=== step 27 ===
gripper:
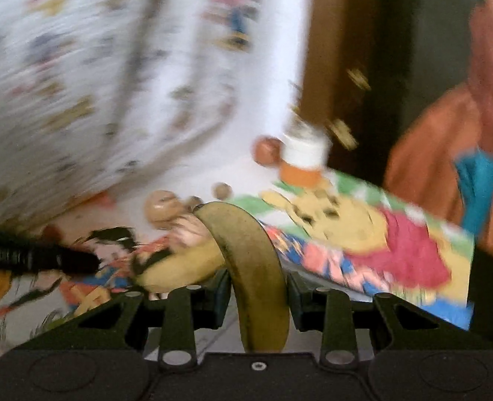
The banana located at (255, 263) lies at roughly 13.9 cm from the camera.
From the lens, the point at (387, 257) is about 34.4 cm away.
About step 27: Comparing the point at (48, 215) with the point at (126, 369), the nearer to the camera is the point at (126, 369).
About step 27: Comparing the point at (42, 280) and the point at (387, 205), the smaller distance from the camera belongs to the point at (42, 280).
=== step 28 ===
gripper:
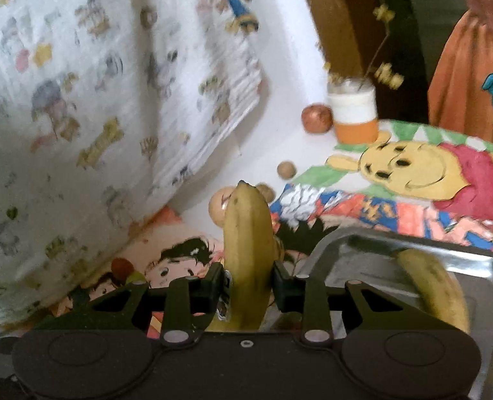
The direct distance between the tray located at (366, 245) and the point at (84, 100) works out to 34.1 cm.
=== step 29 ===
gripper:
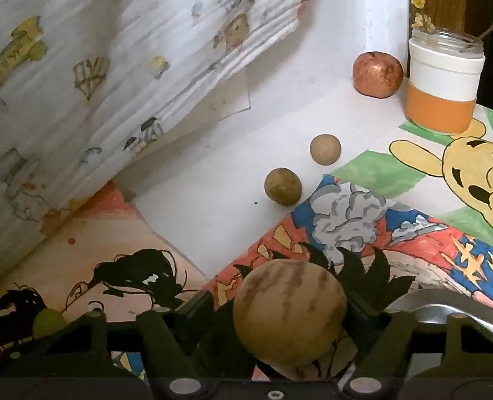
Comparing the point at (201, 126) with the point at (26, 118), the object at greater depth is the point at (201, 126).
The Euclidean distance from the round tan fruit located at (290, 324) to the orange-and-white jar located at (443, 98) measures 27.5 cm.
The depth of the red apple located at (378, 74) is 32.6 cm.
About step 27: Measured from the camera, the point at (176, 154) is 48.0 cm away.
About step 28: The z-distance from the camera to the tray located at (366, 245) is 20.4 cm.
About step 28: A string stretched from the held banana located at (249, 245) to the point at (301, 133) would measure 41.0 cm.
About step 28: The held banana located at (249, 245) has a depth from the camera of 12.0 cm.
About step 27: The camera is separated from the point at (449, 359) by 4.2 cm.
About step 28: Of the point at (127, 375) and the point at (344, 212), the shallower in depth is the point at (127, 375).
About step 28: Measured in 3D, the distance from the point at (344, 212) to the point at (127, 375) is 25.4 cm.
